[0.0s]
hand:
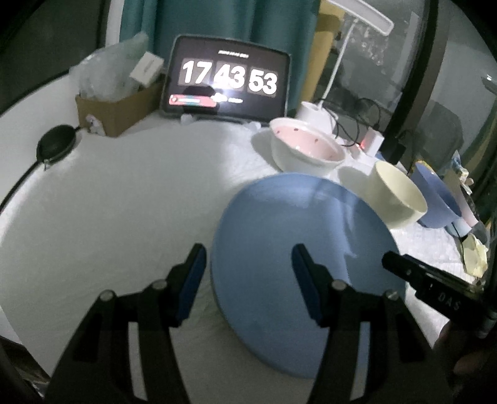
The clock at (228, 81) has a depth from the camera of 31.2 centimeters.
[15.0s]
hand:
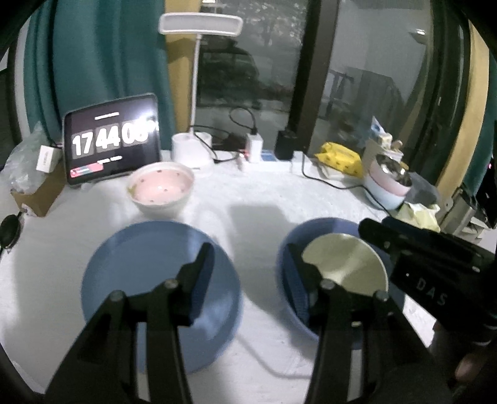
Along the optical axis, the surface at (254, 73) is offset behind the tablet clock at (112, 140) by 15.9 centimeters.
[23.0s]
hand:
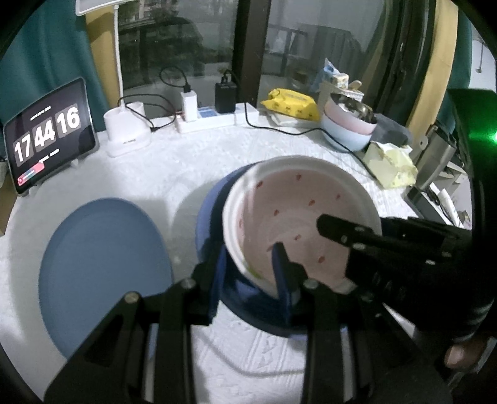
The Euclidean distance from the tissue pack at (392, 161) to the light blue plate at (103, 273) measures 47.5 centimeters.
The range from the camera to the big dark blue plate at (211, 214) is 14.2 centimeters.
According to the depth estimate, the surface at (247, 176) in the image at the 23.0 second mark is 14.6 centimeters from the camera.
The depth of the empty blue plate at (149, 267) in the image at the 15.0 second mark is 21.5 centimeters.
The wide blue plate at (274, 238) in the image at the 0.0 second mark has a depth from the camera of 17.9 centimeters.
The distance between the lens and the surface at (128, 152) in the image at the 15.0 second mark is 35.3 centimeters.
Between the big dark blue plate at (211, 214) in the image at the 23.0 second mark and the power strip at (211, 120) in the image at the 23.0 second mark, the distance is 30.0 centimeters.
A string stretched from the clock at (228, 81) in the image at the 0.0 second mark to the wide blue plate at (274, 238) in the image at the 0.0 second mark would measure 30.2 centimeters.
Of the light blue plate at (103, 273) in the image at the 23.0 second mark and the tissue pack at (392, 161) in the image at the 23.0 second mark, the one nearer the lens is the light blue plate.
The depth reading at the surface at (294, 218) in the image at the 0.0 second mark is 19.5 centimeters.
